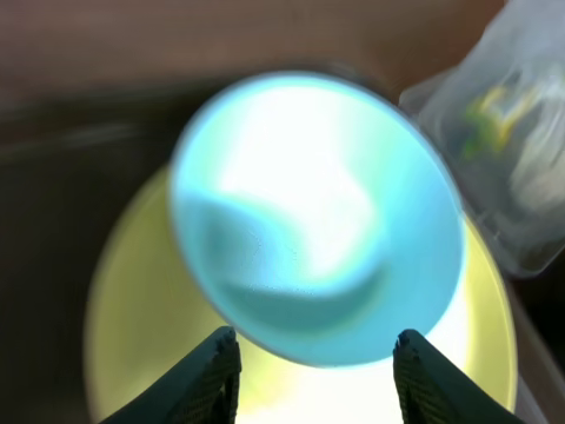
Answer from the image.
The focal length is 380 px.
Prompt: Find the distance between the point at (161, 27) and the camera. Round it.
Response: The camera is 22 cm from the point at (161, 27).

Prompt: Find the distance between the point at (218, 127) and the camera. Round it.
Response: The camera is 15 cm from the point at (218, 127).

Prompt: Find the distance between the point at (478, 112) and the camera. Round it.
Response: The camera is 22 cm from the point at (478, 112).

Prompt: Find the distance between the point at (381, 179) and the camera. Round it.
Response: The camera is 18 cm from the point at (381, 179).

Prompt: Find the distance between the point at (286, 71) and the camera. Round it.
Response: The camera is 23 cm from the point at (286, 71).

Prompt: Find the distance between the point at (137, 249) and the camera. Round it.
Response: The camera is 16 cm from the point at (137, 249).

